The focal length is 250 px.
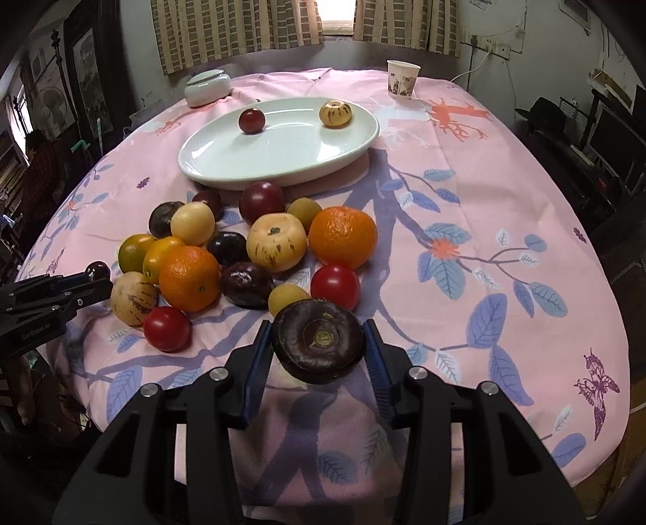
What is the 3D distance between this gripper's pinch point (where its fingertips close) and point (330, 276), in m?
0.03

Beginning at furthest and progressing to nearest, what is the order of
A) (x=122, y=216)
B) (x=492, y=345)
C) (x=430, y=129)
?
(x=430, y=129), (x=122, y=216), (x=492, y=345)

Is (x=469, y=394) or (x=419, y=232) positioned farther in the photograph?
(x=419, y=232)

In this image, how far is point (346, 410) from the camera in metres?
0.10

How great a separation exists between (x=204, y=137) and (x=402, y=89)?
15.82 inches

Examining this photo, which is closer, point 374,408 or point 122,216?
point 374,408

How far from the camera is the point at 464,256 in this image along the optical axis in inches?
6.79

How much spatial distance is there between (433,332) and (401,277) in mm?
46

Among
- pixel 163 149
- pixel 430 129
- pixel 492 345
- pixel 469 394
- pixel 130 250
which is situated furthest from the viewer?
pixel 163 149

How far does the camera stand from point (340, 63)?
2.972ft

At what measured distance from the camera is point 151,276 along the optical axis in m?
0.15

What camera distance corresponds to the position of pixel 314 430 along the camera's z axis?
0.10 m

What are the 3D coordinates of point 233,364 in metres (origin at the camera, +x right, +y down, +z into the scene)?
(-0.032, 0.038, 0.084)

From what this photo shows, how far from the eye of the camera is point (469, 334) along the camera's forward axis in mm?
134

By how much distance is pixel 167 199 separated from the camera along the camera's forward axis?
252 millimetres

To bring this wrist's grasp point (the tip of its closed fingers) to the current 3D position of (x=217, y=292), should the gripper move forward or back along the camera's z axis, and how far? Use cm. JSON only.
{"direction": "forward", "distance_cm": 2.6}

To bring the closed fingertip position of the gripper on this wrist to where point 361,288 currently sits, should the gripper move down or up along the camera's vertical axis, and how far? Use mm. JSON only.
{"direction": "up", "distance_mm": 20}

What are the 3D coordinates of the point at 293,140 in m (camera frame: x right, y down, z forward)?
(-0.034, -0.163, 0.297)

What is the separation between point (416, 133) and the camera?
30.7 cm

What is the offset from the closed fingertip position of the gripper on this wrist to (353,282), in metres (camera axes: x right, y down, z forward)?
(0.019, -0.026, 0.018)

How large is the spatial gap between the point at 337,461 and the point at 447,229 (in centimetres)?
18.9

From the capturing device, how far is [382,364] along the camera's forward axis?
0.282 feet

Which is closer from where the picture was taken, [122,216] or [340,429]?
[340,429]

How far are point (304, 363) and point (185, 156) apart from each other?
291 millimetres

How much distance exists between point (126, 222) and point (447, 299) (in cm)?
34.4

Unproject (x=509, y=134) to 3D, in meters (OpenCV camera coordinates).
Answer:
(0.360, -0.246, 0.319)

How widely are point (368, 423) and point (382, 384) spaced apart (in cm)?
3.7
